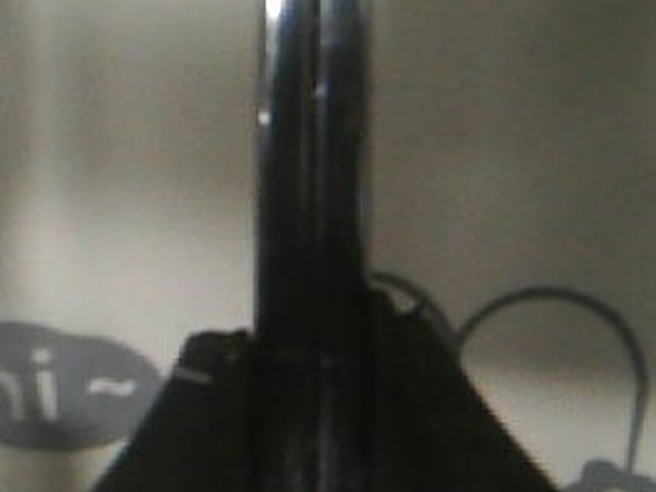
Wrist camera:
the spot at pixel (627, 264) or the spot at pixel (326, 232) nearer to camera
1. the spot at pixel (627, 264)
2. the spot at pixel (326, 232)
2
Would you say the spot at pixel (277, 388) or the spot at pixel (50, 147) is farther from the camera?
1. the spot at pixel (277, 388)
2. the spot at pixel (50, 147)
2
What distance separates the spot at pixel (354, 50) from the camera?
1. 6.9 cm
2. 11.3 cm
2
